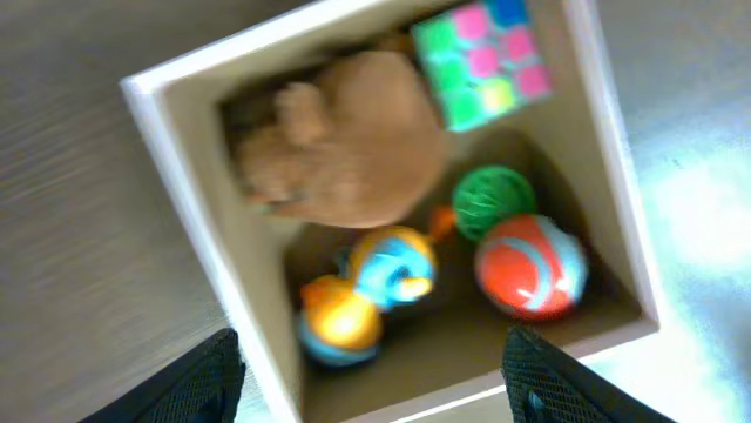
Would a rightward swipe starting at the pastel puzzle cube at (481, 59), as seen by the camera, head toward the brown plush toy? no
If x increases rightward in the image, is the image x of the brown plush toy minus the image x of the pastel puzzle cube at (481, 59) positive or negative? negative
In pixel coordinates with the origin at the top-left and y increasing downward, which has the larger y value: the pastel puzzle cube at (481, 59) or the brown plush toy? the brown plush toy
